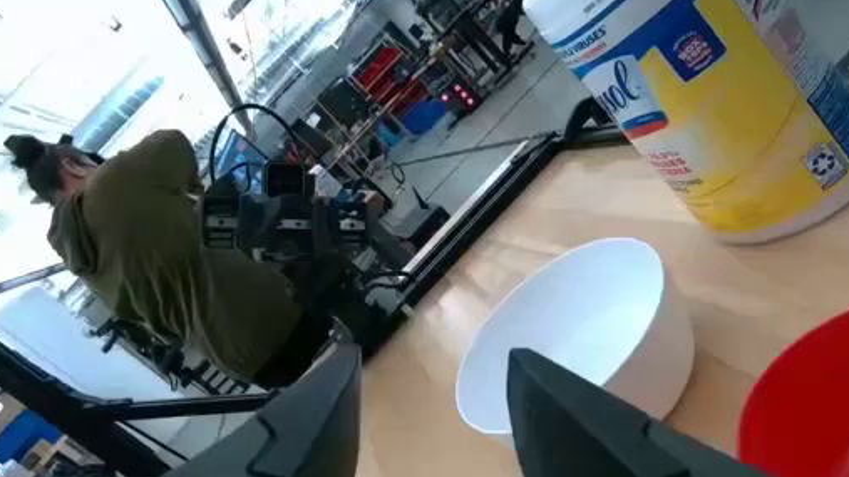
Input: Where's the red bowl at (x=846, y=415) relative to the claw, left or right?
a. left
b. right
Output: b
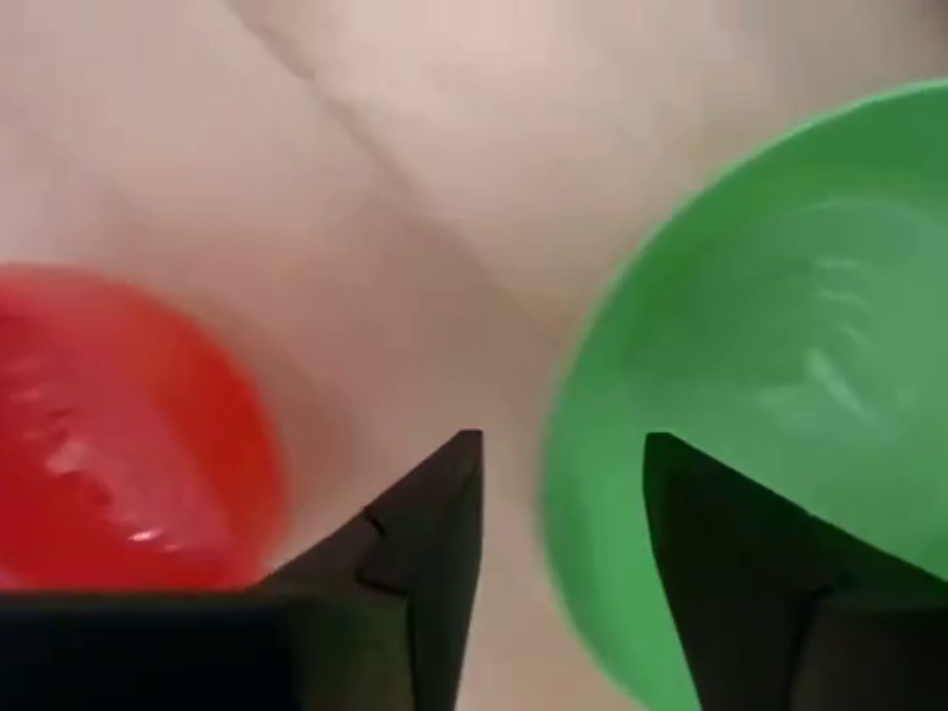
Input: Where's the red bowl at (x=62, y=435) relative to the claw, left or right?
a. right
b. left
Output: b
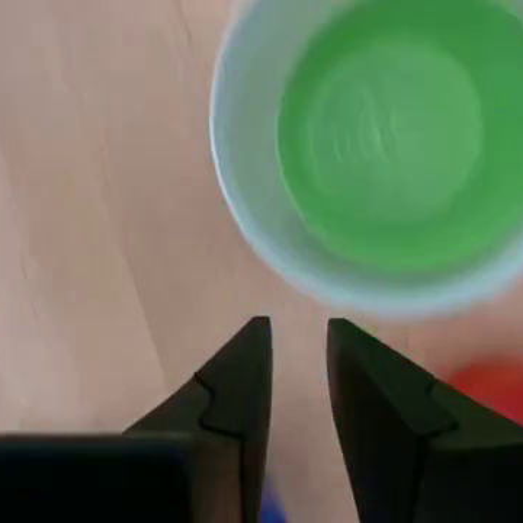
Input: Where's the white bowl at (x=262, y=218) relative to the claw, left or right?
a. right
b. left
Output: b
